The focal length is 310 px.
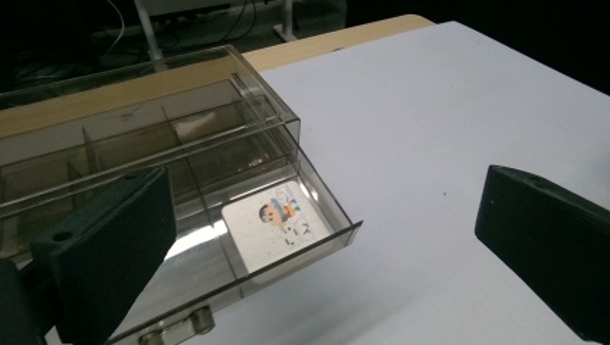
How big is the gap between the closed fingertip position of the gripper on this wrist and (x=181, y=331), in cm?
10.9

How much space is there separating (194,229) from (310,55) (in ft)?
1.28

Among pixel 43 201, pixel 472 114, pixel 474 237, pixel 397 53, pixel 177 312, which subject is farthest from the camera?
pixel 397 53

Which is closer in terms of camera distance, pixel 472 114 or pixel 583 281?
pixel 583 281

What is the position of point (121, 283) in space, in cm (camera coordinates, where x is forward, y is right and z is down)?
(6.6, -3.9, 2.4)

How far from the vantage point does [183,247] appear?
193 millimetres

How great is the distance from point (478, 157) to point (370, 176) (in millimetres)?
135

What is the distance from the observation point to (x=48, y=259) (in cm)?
5.3

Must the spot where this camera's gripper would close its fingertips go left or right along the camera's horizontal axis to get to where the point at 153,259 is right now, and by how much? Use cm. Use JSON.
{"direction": "left", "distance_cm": 4.7}

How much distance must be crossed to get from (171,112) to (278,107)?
4.30 inches

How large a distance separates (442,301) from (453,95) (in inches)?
11.79

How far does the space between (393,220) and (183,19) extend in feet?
6.72

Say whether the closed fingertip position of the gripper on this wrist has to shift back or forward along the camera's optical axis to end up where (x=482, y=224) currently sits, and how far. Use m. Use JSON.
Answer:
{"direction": "back", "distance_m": 0.022}

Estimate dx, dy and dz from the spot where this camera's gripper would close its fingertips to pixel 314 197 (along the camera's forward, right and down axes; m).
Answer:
(0.103, -0.003, 0.010)

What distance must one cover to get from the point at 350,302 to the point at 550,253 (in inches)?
7.55

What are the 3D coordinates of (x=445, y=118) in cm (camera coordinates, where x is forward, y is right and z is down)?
(40.1, 18.0, -7.0)

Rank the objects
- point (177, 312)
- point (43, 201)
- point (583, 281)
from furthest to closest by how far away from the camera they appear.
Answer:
point (43, 201) → point (177, 312) → point (583, 281)

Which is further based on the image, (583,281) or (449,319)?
(449,319)

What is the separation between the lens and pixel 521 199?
7.8 cm

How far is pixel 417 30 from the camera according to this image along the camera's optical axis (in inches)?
22.29

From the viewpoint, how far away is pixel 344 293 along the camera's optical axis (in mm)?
248

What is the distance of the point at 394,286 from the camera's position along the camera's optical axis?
0.832 ft

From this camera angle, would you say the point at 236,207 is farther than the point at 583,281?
Yes

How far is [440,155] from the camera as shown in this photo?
0.36 metres

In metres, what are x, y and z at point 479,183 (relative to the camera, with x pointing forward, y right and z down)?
(0.331, 0.186, 0.011)

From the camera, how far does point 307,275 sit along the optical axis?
0.26 meters

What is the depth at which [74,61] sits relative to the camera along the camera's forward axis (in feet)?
4.75
